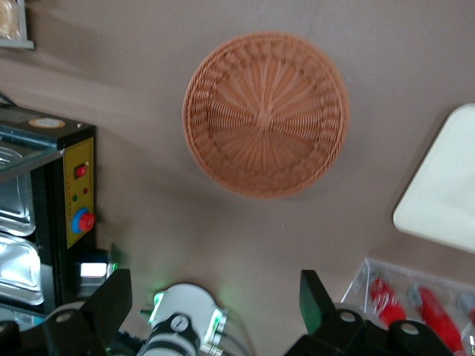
In the gripper's forward direction, the gap from the tips to the empty basket located at 266,122 measures 410 millimeters.
The off-center distance of the empty basket located at 266,122 from the gripper centerline is 65 millimeters to the right.
